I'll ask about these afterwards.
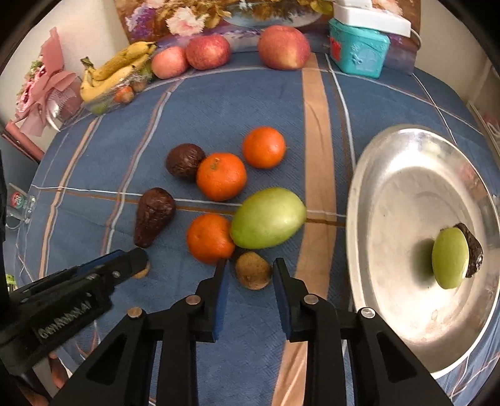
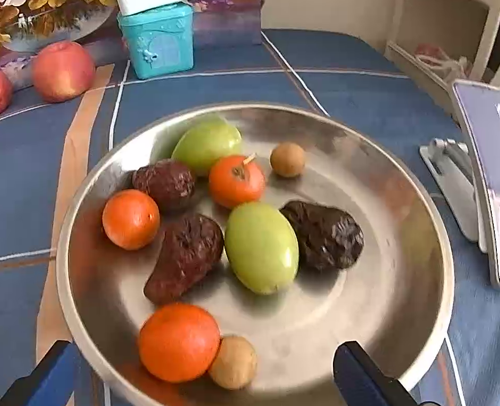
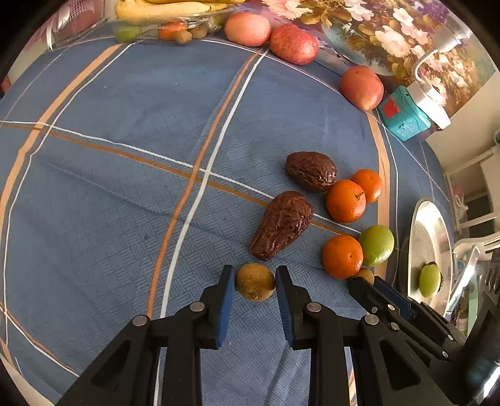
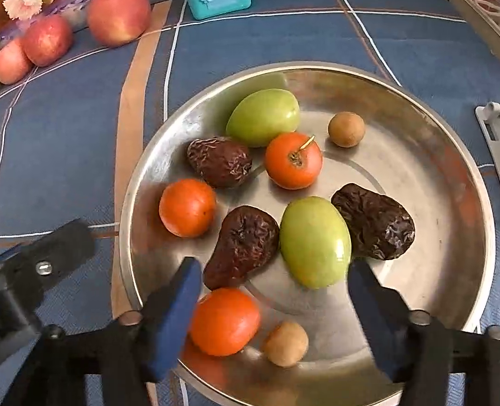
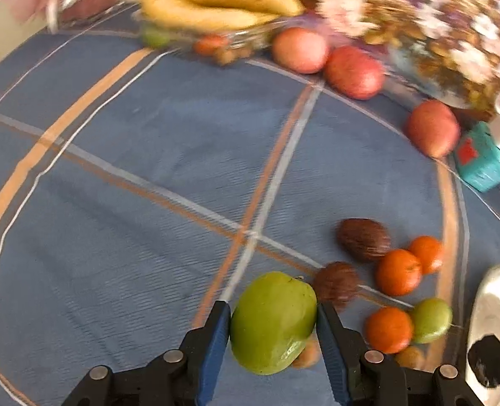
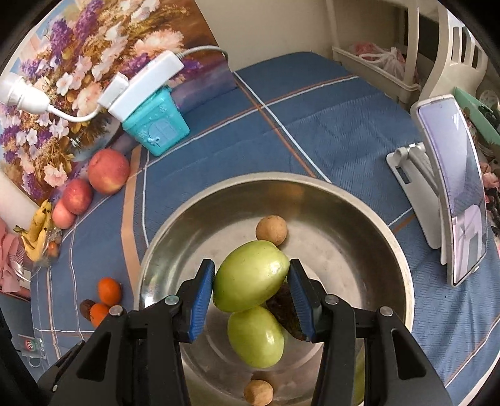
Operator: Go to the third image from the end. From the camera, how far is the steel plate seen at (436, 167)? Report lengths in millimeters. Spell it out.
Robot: one hundred sixty-five millimetres
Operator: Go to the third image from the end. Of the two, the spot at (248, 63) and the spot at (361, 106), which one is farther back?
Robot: the spot at (248, 63)
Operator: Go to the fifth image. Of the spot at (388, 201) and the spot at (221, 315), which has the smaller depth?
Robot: the spot at (221, 315)
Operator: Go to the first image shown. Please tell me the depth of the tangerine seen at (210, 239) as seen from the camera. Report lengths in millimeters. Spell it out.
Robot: one hundred twenty-one millimetres
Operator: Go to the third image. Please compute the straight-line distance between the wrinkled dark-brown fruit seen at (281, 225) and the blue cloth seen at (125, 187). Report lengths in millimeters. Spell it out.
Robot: one hundred fifteen millimetres
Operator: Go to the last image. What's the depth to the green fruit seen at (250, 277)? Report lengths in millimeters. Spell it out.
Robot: ninety-two millimetres
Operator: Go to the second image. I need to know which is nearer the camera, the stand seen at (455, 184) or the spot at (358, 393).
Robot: the spot at (358, 393)
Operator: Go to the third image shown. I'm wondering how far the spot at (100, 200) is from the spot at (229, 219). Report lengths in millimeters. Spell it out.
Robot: one hundred one millimetres
